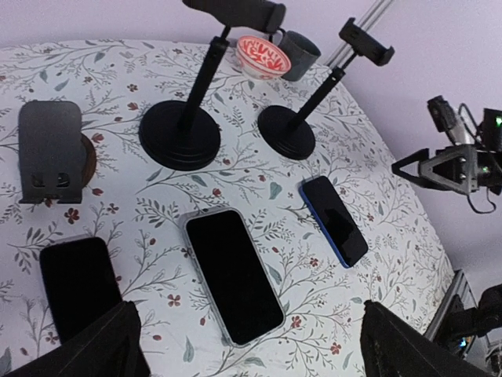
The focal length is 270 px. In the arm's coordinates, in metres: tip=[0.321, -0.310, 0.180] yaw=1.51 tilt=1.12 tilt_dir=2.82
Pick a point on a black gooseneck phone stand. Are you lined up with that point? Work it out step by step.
Black gooseneck phone stand: pixel (285, 129)
Going straight down, the gripper lands at: (164, 331)
Gap right in the image ≈ 0.145 m
Gap up in the image ≈ 0.316 m
Image right, in the arm's axes = (cos(yaw), sin(yaw)) = (cos(1.51), sin(1.51)) = (0.061, 0.998)
Image up, in the arm's axes = (-sin(yaw), cos(yaw)) = (-0.998, 0.061)
Move = gap right × image right + gap up × image up = 0.145 × (0.061, 0.998) + 0.316 × (-0.998, 0.061) = (-0.307, 0.164) m
Goal = tip + move = (0.321, -0.310) + (-0.307, 0.164) = (0.014, -0.146) m
Distance to move = √((-0.307)² + 0.164²) = 0.348 m
Lined up (within 0.02 m)? 0.348 ≥ 0.02, so no
